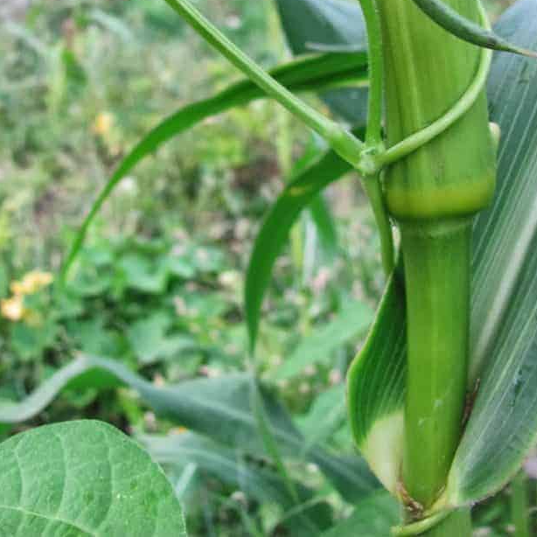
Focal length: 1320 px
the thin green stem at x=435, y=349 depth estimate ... 30.2 centimeters
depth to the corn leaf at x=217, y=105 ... 44.0 centimeters
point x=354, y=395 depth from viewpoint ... 30.9 centimeters
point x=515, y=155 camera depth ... 33.3 centimeters
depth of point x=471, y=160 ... 29.1 centimeters
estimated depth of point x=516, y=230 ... 32.4 centimeters
